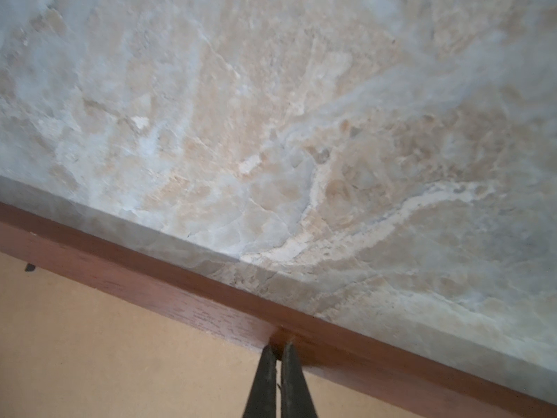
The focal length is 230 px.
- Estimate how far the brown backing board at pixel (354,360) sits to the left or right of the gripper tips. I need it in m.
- My estimate is 0.030 metres to the right.
